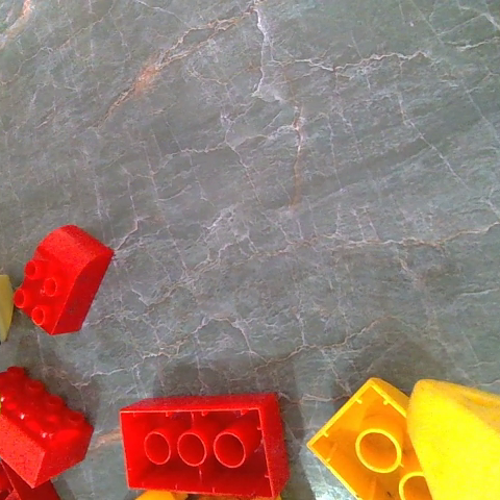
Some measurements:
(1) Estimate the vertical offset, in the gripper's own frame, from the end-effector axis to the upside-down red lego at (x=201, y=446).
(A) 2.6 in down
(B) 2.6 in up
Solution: A
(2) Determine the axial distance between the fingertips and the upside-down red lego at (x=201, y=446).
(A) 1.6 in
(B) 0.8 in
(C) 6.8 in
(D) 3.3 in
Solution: A
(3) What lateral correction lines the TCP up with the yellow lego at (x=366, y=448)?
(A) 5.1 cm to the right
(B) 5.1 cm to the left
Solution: A
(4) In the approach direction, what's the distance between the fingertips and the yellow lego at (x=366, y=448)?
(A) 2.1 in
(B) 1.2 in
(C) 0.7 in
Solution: C
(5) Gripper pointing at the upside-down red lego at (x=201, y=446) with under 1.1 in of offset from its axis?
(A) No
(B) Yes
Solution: A
